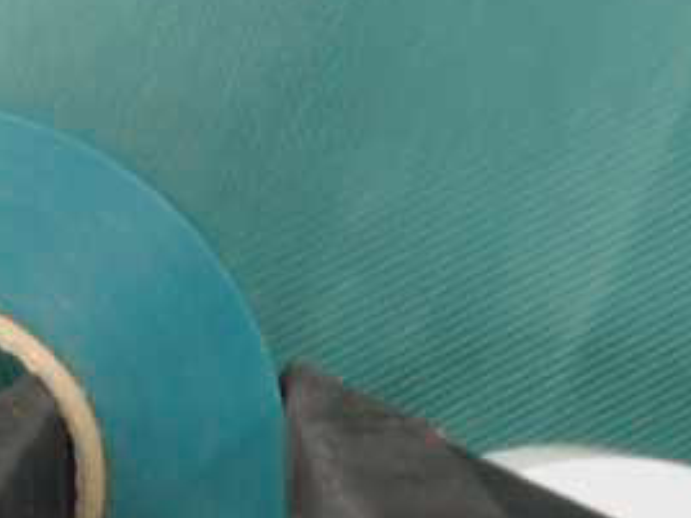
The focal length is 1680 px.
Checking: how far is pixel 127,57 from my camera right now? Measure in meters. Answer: The depth is 0.205 meters.
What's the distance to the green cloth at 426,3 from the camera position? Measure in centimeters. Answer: The depth is 21.4 centimeters.
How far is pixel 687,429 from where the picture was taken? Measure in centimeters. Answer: Around 22.2 centimeters.
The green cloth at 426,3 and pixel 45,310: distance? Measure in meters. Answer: Estimated: 0.078 meters.
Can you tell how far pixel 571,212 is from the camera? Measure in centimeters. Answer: 21.9 centimeters or so.
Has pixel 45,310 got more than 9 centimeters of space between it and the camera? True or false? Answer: True
